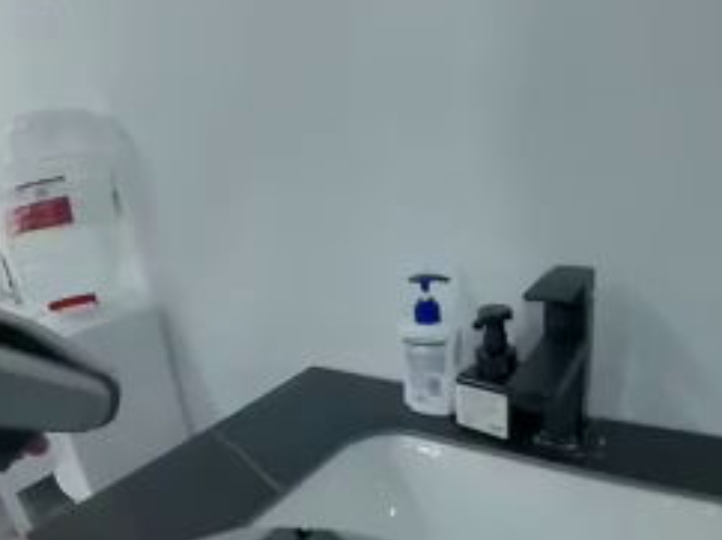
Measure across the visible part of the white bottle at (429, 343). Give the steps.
True span ≈ 16.3 cm
Edges: (429, 275), (429, 413)
Span in pixels = 413 − 275 = 138 px
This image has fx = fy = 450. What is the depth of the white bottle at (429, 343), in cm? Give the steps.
Distance from the camera = focal length × true span ÷ span in pixels = 450 × 16.3 ÷ 138 = 53.2 cm
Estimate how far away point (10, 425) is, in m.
0.168
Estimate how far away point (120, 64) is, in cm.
83.5
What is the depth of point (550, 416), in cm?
41.2
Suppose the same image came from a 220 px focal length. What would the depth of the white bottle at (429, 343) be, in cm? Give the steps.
Distance from the camera = focal length × true span ÷ span in pixels = 220 × 16.3 ÷ 138 = 26.0 cm
